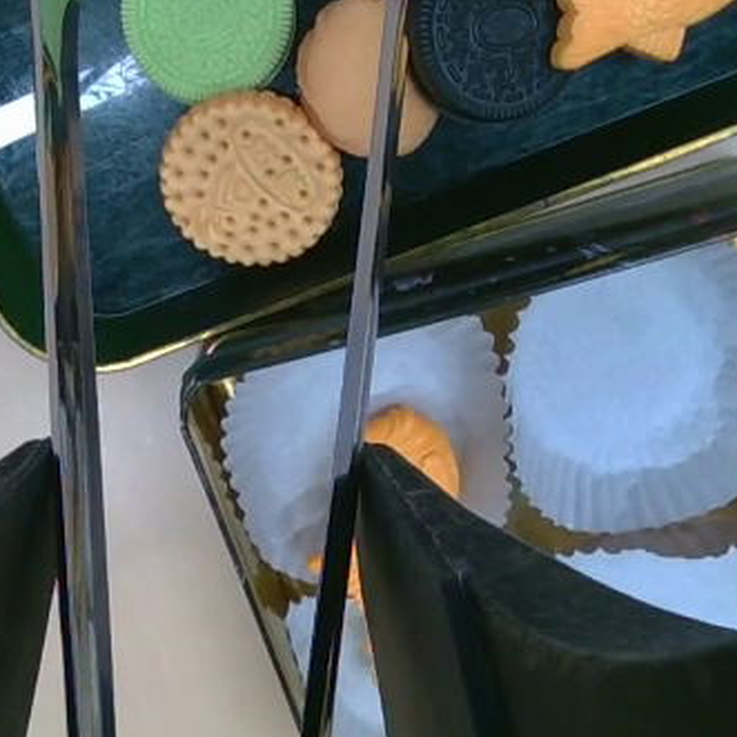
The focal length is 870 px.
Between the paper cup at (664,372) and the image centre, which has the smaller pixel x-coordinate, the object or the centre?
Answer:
the centre
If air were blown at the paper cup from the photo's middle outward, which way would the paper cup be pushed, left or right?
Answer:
right
